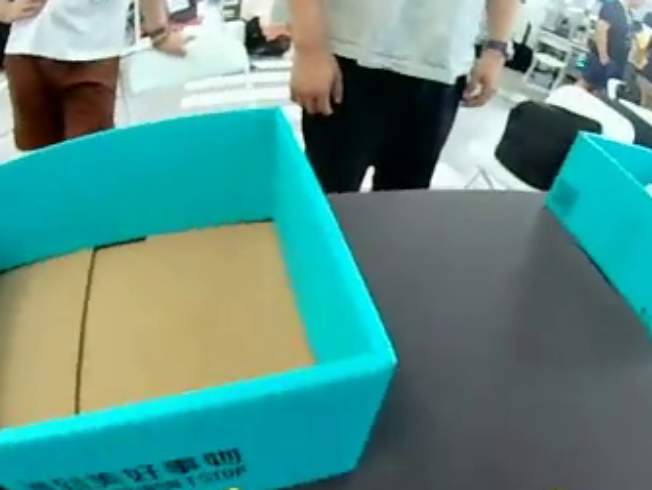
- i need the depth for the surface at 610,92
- Its depth is about 2252 millimeters.
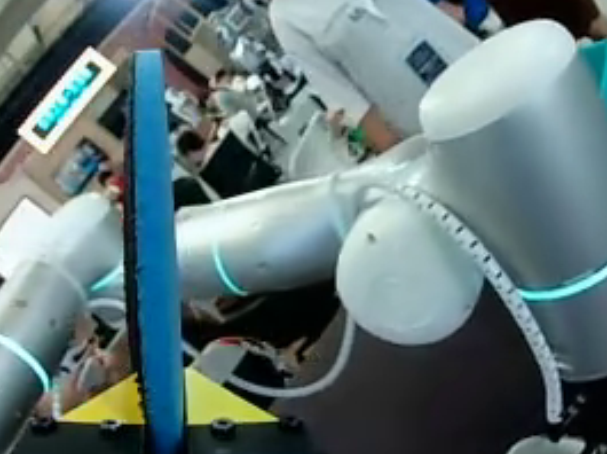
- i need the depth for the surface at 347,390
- Its depth is about 827 millimeters.
